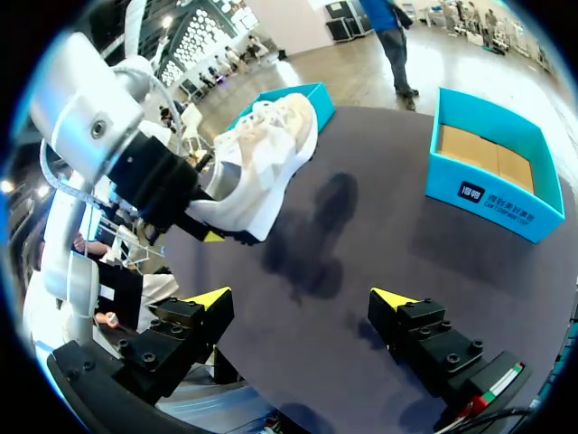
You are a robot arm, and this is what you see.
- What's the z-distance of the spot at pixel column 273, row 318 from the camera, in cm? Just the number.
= 42.6
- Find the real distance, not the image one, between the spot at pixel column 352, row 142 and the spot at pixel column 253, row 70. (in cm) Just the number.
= 668.9
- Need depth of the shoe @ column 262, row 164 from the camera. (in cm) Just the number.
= 24.3
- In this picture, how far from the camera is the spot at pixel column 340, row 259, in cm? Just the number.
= 41.9
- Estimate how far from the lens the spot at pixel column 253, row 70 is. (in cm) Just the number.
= 475.2
